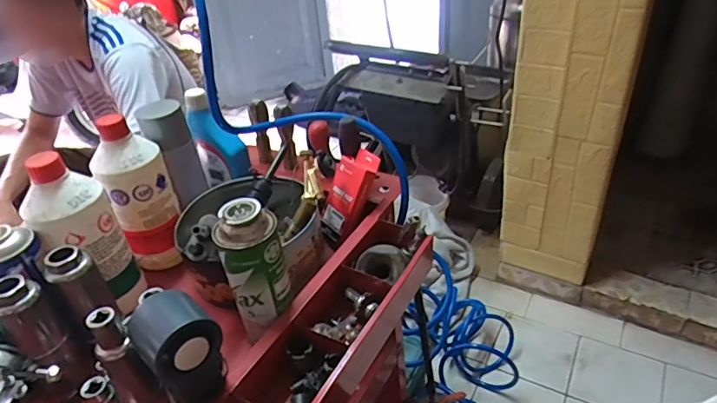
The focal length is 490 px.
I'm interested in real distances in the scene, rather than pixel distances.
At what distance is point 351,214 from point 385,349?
333 millimetres

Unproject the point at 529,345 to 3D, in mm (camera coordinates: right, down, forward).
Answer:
(475, 400, 1358)

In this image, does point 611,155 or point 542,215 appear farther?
point 542,215

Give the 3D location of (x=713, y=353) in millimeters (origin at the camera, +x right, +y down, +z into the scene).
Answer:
(974, 418, 1340)

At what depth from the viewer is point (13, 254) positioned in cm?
52.2

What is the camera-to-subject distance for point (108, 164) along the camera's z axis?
2.044ft

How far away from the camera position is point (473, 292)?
154.4cm

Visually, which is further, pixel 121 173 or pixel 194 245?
pixel 121 173

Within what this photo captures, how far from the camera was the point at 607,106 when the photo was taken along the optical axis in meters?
1.159

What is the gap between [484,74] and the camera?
1953 millimetres

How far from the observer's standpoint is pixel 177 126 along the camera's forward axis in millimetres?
704

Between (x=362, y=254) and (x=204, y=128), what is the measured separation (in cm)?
33.6

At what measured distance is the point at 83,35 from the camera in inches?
51.91

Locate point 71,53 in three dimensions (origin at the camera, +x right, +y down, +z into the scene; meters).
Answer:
(-0.806, -0.416, 1.370)

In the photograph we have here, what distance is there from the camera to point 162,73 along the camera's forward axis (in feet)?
4.361

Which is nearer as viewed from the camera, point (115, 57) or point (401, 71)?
point (115, 57)

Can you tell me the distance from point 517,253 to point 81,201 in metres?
1.259

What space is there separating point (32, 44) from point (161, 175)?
1082mm

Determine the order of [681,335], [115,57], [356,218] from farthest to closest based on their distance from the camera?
[681,335] → [115,57] → [356,218]

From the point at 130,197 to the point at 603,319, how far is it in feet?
4.469

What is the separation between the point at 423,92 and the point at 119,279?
978 mm

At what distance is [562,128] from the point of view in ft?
4.052

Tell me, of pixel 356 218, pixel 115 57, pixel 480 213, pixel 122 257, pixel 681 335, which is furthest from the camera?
pixel 480 213
